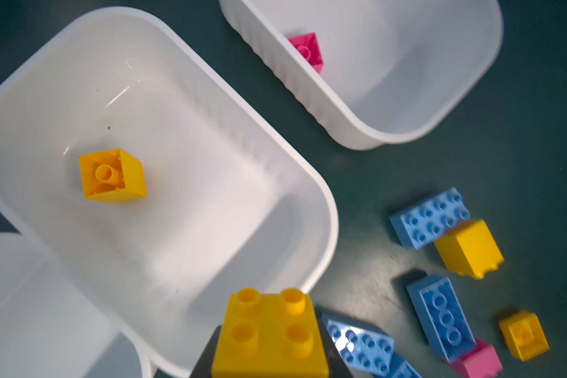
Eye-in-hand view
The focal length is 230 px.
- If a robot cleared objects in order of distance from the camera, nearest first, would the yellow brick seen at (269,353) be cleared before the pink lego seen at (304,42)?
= yes
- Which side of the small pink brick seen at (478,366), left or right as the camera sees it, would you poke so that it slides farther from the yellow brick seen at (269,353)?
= left
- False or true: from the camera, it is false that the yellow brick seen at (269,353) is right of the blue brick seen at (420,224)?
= true
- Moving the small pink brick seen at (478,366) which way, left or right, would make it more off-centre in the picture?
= right
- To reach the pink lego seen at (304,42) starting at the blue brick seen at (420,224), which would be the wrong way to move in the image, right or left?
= right
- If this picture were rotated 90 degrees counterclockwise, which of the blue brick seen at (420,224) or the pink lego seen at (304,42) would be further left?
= the pink lego
